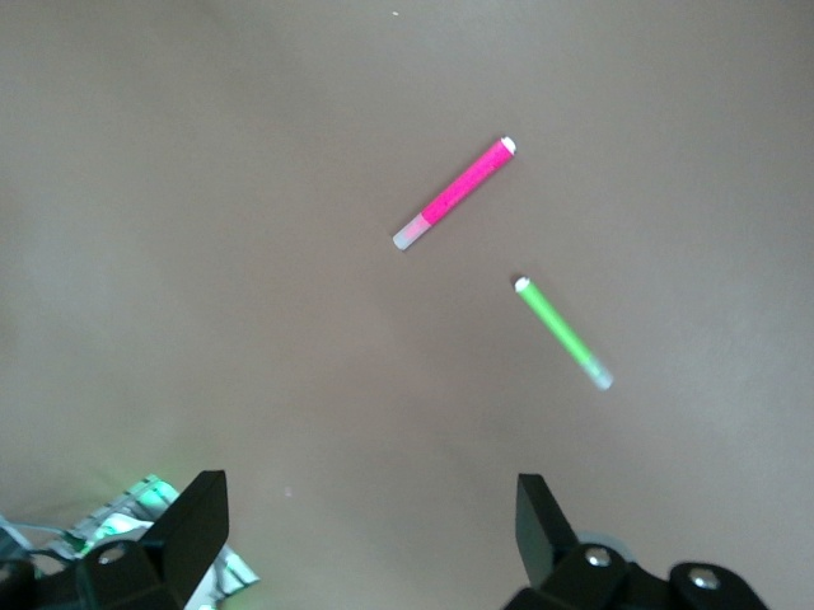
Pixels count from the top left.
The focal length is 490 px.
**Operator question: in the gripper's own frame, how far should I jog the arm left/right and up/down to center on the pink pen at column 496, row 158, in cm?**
The alignment correction needed for the pink pen at column 496, row 158 in the gripper's own frame is 8.6 cm to the right and 15.4 cm up.

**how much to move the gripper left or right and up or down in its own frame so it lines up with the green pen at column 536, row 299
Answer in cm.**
Go 12.8 cm to the right and 3.4 cm up.

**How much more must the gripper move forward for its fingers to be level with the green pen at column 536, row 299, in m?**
The green pen at column 536, row 299: 0.287 m.

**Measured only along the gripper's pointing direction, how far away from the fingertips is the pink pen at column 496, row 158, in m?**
Around 0.265 m forward.

